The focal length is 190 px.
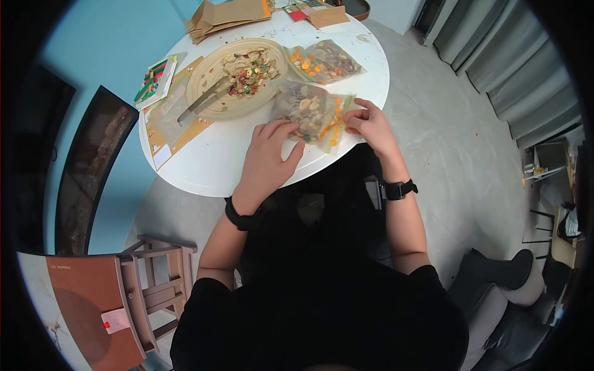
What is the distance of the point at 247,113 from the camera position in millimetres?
411

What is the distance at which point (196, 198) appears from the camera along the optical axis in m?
0.989

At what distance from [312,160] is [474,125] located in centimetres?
158.1

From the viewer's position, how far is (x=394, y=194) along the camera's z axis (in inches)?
13.52

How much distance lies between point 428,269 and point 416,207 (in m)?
0.958

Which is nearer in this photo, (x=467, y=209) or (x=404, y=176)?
(x=404, y=176)

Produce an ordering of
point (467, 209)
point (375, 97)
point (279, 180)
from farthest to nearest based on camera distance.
point (467, 209) > point (375, 97) > point (279, 180)

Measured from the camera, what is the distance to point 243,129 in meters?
0.419

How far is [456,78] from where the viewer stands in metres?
1.036

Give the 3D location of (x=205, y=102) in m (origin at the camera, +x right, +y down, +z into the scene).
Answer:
(-0.248, -0.220, 0.412)

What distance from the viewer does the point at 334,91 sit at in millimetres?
438

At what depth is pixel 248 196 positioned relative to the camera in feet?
0.993

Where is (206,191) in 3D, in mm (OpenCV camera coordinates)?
(-225, 10, 415)

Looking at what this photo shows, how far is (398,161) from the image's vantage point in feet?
1.044

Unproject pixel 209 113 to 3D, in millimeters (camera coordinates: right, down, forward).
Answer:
(-228, -185, 408)

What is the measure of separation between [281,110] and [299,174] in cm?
14.1

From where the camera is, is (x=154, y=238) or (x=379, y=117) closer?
(x=379, y=117)

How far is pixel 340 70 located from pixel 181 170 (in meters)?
0.475

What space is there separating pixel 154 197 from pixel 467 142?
2316 millimetres

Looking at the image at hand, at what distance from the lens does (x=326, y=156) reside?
0.405 meters

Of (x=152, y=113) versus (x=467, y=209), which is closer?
(x=152, y=113)

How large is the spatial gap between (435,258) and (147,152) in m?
1.536

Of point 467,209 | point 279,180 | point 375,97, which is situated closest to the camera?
point 279,180
